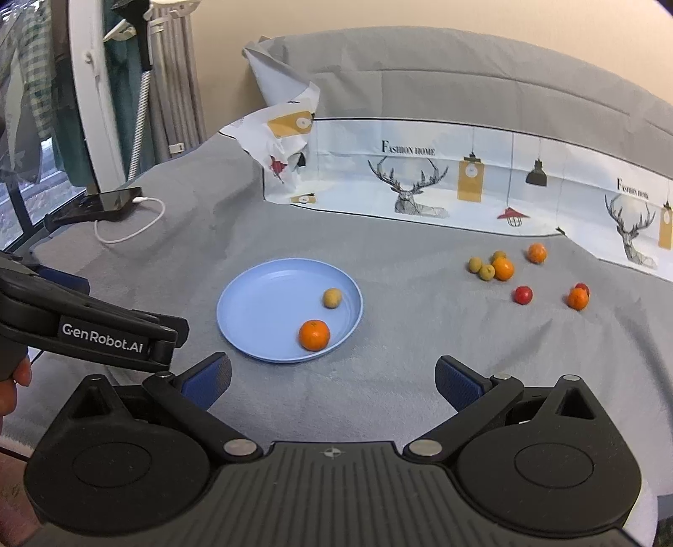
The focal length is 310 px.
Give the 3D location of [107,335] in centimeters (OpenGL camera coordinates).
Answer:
(-9.3, -2.2, -10.3)

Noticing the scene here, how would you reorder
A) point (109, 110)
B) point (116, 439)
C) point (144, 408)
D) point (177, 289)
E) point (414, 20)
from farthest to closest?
point (109, 110) > point (414, 20) > point (177, 289) > point (144, 408) > point (116, 439)

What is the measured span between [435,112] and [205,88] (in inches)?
32.75

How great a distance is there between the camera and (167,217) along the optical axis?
410mm

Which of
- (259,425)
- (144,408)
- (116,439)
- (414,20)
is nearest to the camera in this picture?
(116,439)

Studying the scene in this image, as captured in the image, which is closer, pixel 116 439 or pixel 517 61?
pixel 116 439

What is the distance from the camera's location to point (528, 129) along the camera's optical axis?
0.55m

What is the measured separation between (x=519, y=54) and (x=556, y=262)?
0.47 m

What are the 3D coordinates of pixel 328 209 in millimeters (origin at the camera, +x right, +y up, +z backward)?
(-12, 156, -665)

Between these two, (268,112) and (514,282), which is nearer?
(514,282)

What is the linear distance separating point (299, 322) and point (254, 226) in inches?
10.87

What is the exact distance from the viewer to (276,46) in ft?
2.12

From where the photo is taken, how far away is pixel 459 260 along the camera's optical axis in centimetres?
51.3

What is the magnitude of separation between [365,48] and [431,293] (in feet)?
1.92

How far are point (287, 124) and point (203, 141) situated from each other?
1.801 ft

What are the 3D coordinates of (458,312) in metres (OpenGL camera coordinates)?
(0.175, -0.043, -0.420)

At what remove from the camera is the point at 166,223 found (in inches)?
16.01

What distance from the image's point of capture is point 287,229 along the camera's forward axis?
0.60 meters

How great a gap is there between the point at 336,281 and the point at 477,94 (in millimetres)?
531

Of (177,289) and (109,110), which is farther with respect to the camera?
(109,110)

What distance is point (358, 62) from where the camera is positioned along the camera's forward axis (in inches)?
23.90

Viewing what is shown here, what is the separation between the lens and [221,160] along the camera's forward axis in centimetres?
54.1

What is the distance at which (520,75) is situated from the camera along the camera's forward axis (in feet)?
1.63
